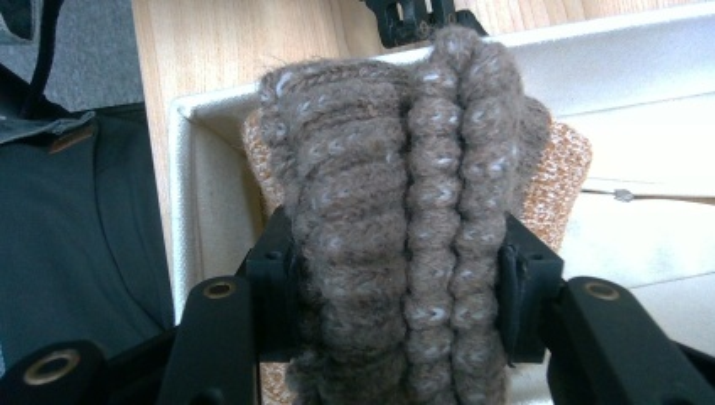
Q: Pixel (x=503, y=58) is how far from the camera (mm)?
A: 77 mm
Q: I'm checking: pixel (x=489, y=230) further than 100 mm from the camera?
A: No
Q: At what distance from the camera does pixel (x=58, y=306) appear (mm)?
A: 225 mm
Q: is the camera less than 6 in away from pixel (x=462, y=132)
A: Yes
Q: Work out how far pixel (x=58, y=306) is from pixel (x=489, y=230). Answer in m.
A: 0.266 m
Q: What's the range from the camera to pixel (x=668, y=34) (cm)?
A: 11.9 cm
